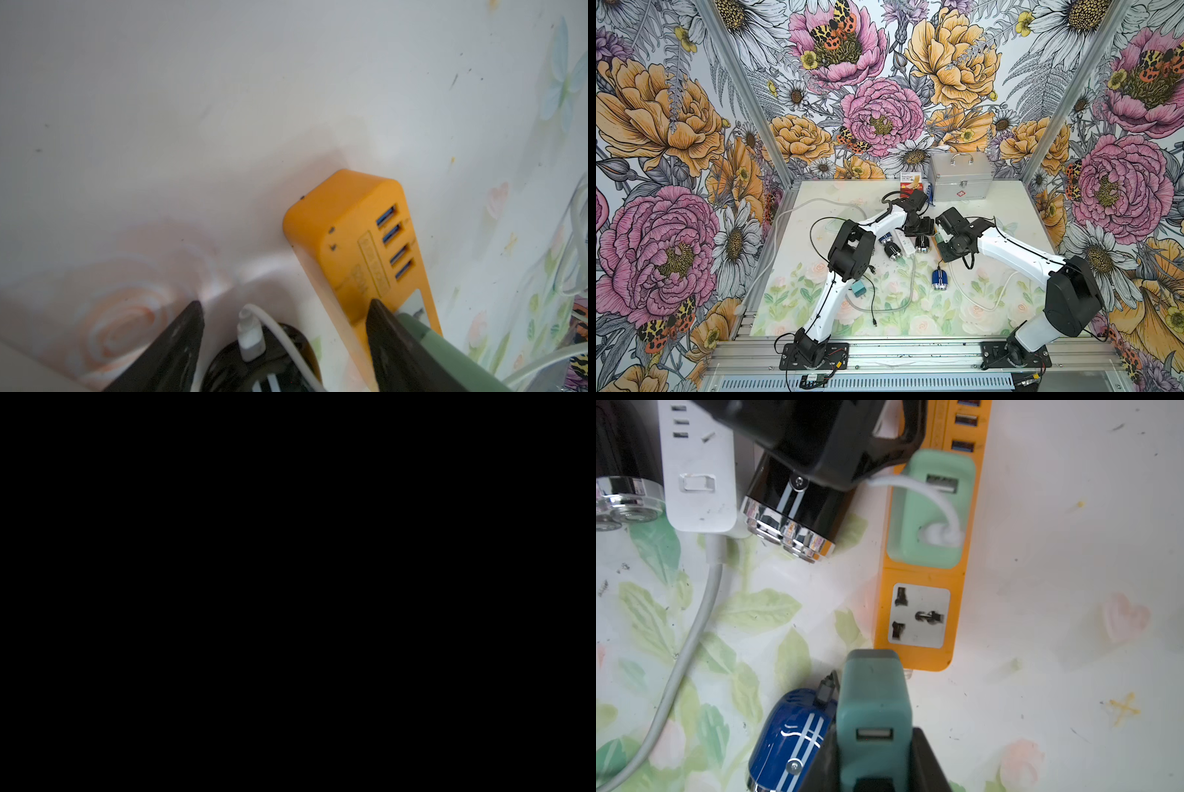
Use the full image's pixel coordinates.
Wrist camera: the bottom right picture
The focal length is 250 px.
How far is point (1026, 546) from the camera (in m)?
0.178
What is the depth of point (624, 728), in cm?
18.4
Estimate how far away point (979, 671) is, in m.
0.188
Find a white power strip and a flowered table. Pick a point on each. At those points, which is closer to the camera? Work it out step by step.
White power strip: at (696, 462), depth ≈ 14.0 cm
Flowered table: at (1101, 520), depth ≈ 17.7 cm
Depths: 14.0 < 17.7
Closer to the camera: white power strip
